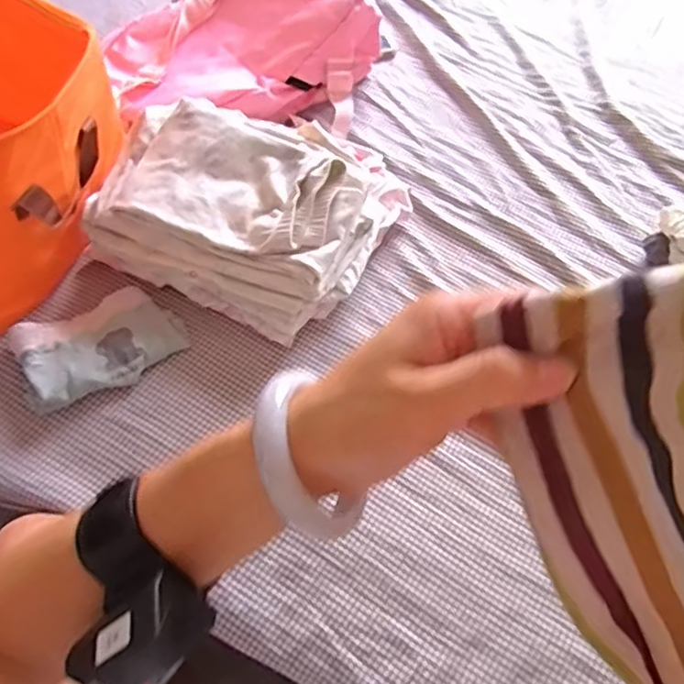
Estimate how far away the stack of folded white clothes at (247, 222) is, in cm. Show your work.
Endpoints: (122, 153), (367, 266)
Actual size: about 29.4 cm
Apparent size = sqrt((367 - 122)^2 + (266 - 153)^2) = 270 px
Focal length: about 640 px
Distance = focal length * actual size / apparent size = 640 * 29.4 / 270 = 69.7 cm
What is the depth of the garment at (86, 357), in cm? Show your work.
Endpoints: (23, 374), (180, 319)
Actual size: about 16.4 cm
Apparent size = sqrt((180 - 23)^2 + (374 - 319)^2) = 166 px
Distance = focal length * actual size / apparent size = 640 * 16.4 / 166 = 63.2 cm
